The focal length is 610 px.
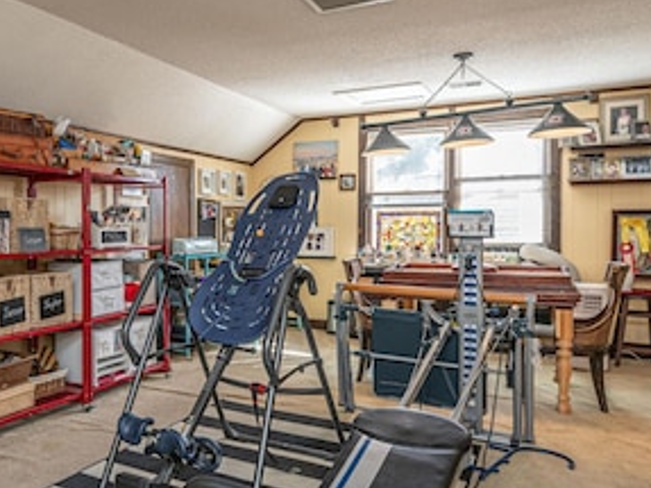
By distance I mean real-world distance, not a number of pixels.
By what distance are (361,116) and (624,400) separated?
3.98m

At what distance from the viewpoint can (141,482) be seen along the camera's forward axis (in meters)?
1.81

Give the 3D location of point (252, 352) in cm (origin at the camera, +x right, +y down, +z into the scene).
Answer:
(-76, 107, 594)

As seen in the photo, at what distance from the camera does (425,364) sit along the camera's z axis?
341cm

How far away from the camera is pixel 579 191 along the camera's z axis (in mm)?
6927

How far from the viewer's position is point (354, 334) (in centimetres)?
685

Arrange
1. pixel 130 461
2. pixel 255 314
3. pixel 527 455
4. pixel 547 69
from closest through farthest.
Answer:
pixel 255 314
pixel 130 461
pixel 527 455
pixel 547 69

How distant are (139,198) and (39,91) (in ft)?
5.89

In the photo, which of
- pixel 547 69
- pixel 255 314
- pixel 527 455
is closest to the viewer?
pixel 255 314

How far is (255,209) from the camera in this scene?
2907 millimetres

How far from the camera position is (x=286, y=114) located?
7.34 meters

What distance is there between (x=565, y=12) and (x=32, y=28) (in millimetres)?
3356

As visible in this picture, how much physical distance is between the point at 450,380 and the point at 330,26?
263 cm

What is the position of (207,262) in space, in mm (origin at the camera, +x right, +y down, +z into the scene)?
(-1316, 199, 6471)

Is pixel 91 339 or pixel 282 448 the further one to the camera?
pixel 91 339

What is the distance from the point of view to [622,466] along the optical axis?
3720 millimetres

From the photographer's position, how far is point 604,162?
676 cm

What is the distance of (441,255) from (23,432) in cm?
442

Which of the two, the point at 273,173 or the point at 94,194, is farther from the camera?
the point at 273,173

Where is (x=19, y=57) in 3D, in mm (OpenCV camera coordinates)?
(-2032, -1246, 3684)

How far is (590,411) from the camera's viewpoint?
4803mm

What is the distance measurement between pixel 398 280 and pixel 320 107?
3.03 m

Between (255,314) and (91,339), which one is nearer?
(255,314)
